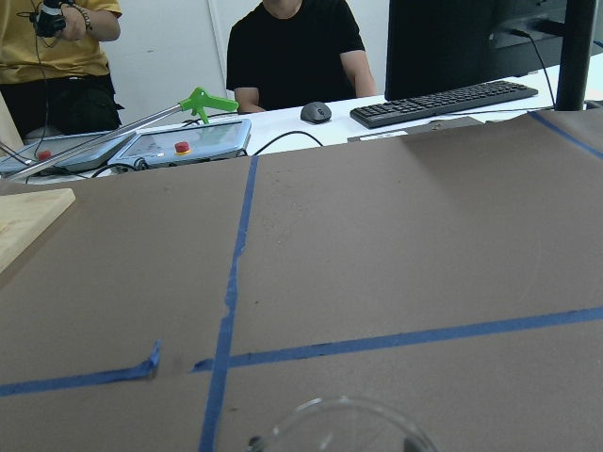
nearer the camera, pixel (285, 95) or pixel (237, 347): Pixel (237, 347).
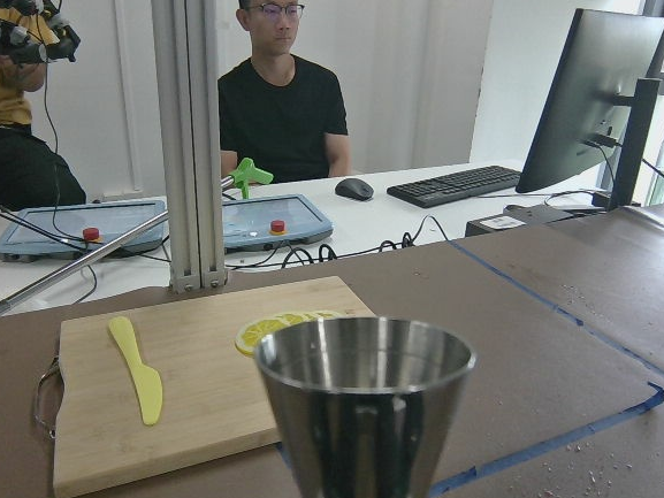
nearer the camera, pixel (650, 368) or pixel (260, 61): Pixel (650, 368).
